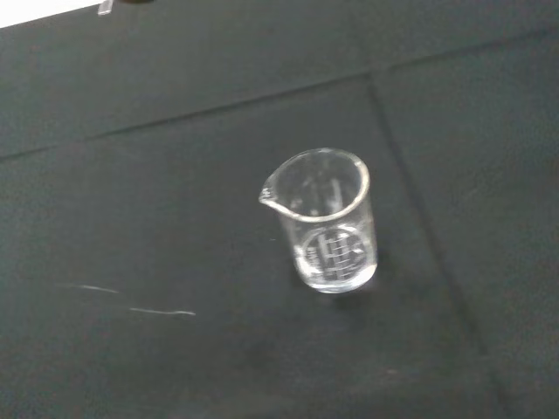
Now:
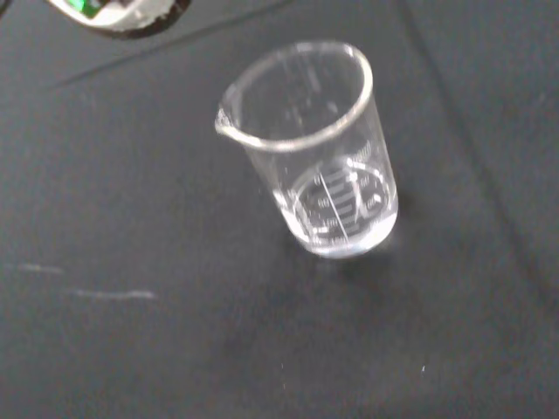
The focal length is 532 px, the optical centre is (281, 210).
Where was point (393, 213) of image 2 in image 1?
[374, 264]
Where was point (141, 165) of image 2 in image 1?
[177, 212]
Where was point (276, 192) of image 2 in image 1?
[297, 246]
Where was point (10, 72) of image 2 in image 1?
[53, 120]
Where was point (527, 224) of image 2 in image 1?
[462, 278]
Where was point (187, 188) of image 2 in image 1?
[216, 233]
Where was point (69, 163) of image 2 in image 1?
[115, 205]
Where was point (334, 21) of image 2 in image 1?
[329, 112]
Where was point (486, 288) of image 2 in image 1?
[433, 319]
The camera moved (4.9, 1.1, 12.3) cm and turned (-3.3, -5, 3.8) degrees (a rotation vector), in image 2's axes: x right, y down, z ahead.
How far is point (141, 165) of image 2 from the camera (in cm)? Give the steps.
In image 1: (177, 212)
Lens distortion: small
Without the rotation = (177, 212) rotated by (3.3, 5, -3.8) degrees = (224, 187)
Shift in x = 224 - 141 = 83 px
Pixels from centre = 224 - 281 = -57 px
Depth = (focal length * move right - pixels from centre * move ahead) / shift = (532 * 4.9 - (-57) * 12.3) / 83 = (2606.8 - (-701.1)) / 83 = 3307.9 / 83 = 39.9 cm
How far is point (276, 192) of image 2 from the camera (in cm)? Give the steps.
In image 1: (297, 246)
Lens distortion: small
Without the rotation = (297, 246) rotated by (3.3, 5, -3.8) degrees = (345, 213)
Shift in x = 345 - 276 = 69 px
Pixels from centre = 345 - 281 = 64 px
Depth = (focal length * move right - pixels from centre * move ahead) / shift = (532 * 4.9 - 64 * 12.3) / 69 = (2606.8 - 787.2) / 69 = 1819.6 / 69 = 26.4 cm
